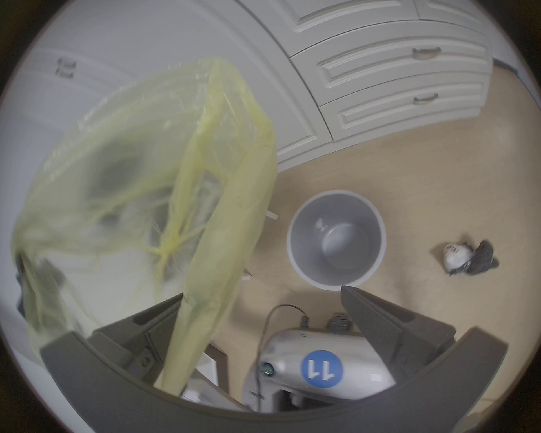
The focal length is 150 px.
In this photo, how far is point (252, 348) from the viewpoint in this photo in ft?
1.94

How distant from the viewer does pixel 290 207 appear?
67.8 centimetres

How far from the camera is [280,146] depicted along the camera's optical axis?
575 millimetres

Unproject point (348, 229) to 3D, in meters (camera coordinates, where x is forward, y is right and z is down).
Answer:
(0.486, 0.285, 0.047)

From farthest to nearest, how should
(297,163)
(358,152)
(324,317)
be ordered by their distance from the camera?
(297,163)
(358,152)
(324,317)

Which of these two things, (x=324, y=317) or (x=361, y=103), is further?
(x=324, y=317)

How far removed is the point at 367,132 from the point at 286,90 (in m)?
0.37

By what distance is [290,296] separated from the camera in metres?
0.56

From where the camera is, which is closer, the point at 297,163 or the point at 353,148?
the point at 353,148

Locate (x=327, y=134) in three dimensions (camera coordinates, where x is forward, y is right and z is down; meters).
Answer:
(0.504, 0.225, -0.321)

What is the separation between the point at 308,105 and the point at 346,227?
0.43 metres

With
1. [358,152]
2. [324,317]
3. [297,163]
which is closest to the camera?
[324,317]

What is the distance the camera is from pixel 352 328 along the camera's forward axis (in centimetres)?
32.4

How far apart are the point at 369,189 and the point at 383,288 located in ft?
1.17

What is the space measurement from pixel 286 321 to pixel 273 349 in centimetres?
27.0

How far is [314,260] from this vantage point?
444 mm

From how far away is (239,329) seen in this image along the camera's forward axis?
67.0 centimetres

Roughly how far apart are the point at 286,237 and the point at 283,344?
0.42 m

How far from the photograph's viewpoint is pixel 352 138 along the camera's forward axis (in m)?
0.52

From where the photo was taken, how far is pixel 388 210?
424 mm

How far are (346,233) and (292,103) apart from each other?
0.48m

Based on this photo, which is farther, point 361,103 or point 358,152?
point 358,152

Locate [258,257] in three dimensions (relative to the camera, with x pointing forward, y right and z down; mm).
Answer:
(714, -56, 201)
